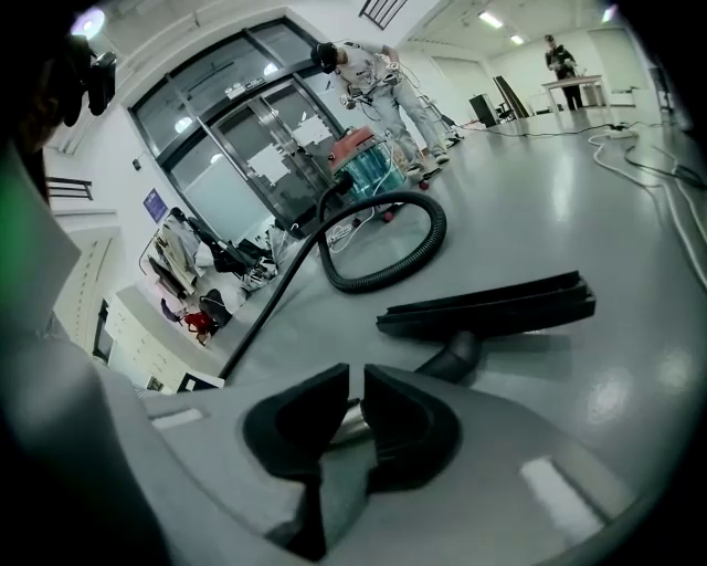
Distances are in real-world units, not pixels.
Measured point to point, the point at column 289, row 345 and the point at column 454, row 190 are 82.7 centimetres apart.
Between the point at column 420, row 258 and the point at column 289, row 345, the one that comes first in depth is the point at column 420, row 258.
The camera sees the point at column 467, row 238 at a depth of 33.6 centimetres.
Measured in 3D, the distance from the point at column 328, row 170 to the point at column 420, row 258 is 276.6 centimetres.
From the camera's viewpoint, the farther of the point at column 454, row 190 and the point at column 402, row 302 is the point at column 454, row 190.
